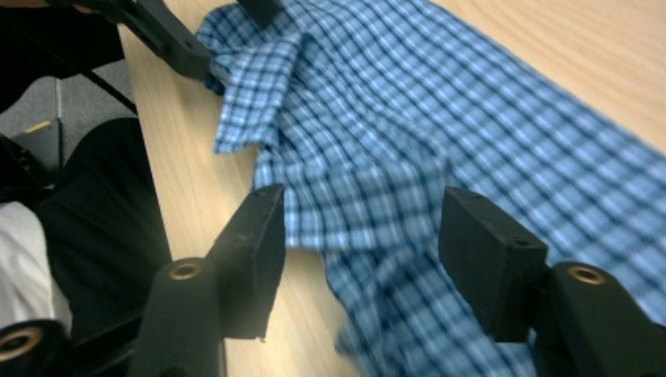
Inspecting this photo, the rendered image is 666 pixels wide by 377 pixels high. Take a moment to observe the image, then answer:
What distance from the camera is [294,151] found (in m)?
0.17

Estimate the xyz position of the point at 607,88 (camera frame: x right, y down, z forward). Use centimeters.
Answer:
(15.4, -5.6, 18.9)

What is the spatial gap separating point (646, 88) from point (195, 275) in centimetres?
24.3

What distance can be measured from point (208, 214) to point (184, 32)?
0.09 metres

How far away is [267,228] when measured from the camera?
79 mm

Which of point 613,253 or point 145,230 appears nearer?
point 613,253

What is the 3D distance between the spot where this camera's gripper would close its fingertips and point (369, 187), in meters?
0.03

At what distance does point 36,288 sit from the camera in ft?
0.67

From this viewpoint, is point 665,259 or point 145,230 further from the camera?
point 145,230

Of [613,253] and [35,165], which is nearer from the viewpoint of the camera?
[613,253]

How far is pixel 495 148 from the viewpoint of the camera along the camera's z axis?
6.55 inches

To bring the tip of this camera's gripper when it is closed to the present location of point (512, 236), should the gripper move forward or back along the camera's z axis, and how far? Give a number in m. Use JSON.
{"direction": "back", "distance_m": 0.039}

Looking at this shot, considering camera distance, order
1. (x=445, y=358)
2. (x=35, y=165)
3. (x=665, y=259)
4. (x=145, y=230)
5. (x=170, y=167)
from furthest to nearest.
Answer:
(x=35, y=165)
(x=145, y=230)
(x=170, y=167)
(x=665, y=259)
(x=445, y=358)

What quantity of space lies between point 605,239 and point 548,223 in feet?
0.07

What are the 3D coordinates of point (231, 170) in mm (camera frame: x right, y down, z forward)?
(-58, -11, 197)

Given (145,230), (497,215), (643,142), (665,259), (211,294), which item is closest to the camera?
(211,294)

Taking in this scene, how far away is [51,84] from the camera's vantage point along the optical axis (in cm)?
144.9

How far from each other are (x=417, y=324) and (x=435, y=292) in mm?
13

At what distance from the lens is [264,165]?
0.16 metres

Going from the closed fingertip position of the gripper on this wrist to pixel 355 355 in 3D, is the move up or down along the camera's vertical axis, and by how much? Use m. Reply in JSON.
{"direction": "down", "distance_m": 0.050}

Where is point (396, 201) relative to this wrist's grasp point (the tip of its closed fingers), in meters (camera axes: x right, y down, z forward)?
(0.018, -0.003, 0.029)

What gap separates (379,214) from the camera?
138mm

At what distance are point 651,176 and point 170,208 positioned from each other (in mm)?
232

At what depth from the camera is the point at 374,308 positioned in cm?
12.2

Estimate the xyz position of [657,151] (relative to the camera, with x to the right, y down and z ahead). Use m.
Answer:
(0.144, -0.017, 0.150)

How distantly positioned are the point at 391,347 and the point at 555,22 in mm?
236

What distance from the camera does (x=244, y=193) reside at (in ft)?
0.61
